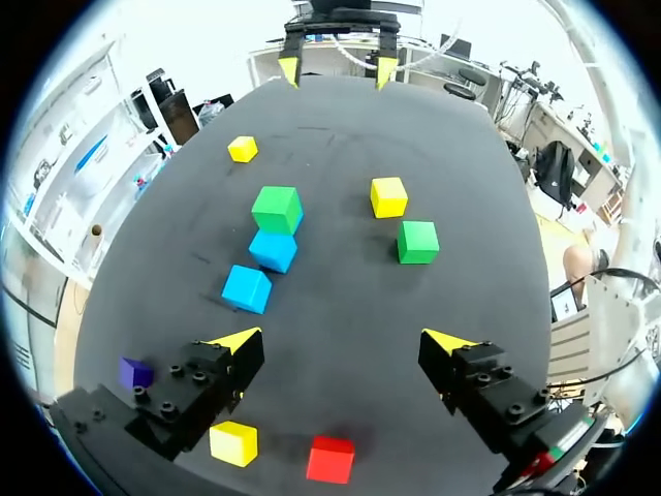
**Question:** How much distance separates the camera from the blue cubes @ <247, 288>? (Unit: centimetres) No need to be exact. Return JSON.
**Answer:** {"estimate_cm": 16}

**Question:** What's the distance from my viewpoint to point <403, 402>? (Unit: centimetres) No need to be exact. Return JSON.
**Answer:** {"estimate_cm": 14}

**Question:** I want the one farther from the camera, point <229, 248> or point <484, 323>. Return JSON.
**Answer:** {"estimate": "point <229, 248>"}

